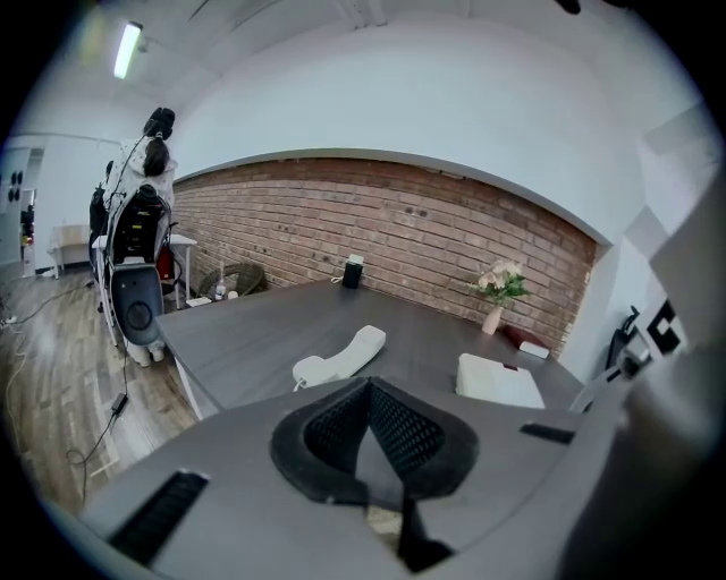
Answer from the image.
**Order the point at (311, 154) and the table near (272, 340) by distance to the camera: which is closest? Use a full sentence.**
Weighing the point at (311, 154) against the table near (272, 340) for camera distance, the nearer is the table near (272, 340).

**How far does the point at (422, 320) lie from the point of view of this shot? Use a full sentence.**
The z-distance from the camera to the point at (422, 320) is 63.1 cm.

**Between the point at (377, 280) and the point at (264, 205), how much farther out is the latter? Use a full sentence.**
The distance from the camera to the point at (264, 205) exceeds that to the point at (377, 280) by 14.9 cm.

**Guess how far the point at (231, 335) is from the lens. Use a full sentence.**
The camera sees the point at (231, 335) at a depth of 26.0 cm.

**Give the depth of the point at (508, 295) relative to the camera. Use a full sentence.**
The point at (508, 295) appears at a camera distance of 59.3 cm.

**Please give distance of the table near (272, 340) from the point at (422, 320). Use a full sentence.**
The vector from the table near (272, 340) to the point at (422, 320) has a length of 51.9 cm.

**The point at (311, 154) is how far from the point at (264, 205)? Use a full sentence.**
The distance separating the point at (264, 205) and the point at (311, 154) is roughly 50.8 cm.

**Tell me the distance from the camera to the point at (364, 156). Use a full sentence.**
The point at (364, 156) has a depth from the camera of 75.0 cm.

